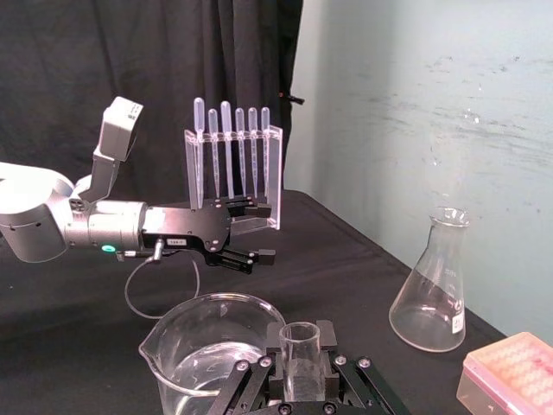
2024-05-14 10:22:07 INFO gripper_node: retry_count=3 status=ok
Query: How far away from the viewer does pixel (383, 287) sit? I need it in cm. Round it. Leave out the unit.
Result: 49
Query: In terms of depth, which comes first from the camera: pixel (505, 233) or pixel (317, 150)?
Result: pixel (505, 233)
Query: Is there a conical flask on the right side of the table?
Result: Yes, a clear conical flask stands on the right.
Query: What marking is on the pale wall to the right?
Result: Scuffs and scratches
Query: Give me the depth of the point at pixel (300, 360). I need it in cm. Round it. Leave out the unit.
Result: 15
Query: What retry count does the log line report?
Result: 3 retries
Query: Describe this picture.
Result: A robot arm reaches across a black-covered table with a rack of plastic droppers, clear glassware and a pink box, while another gripper holds a small clear container in front.
